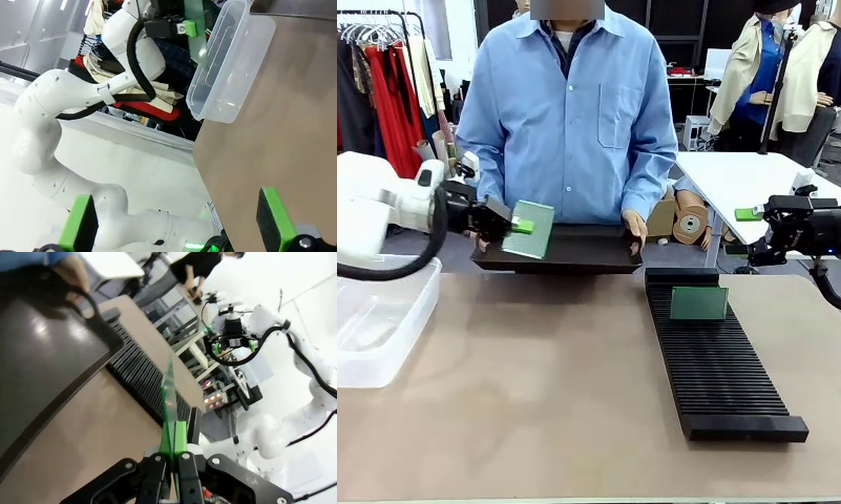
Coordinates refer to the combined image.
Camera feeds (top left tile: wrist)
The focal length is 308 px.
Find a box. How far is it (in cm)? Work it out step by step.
Position in the image: (233, 60)
Edge pixels: (207, 118), (250, 14)
Size in the image = sqrt((250 - 207)^2 + (118 - 14)^2) = 113 px
Real size ≈ 27.3 cm
Distance = focal length * real size / size in the image = 308 * 27.3 / 113 = 74.4 cm
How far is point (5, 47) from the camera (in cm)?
332.5
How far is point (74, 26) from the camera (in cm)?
660.5
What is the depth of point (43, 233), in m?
2.114
